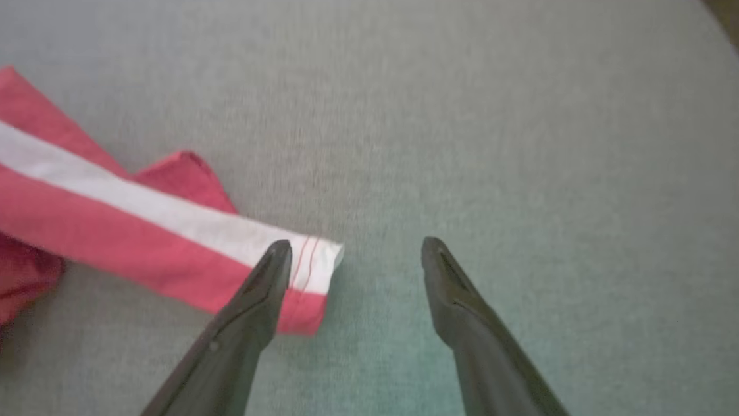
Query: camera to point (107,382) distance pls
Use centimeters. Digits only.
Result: 13.7
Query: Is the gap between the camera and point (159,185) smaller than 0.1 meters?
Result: No
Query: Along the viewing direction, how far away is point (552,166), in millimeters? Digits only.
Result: 194
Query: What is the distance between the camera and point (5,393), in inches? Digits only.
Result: 5.2
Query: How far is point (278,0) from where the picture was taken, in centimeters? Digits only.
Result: 24.3
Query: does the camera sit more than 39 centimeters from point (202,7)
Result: No
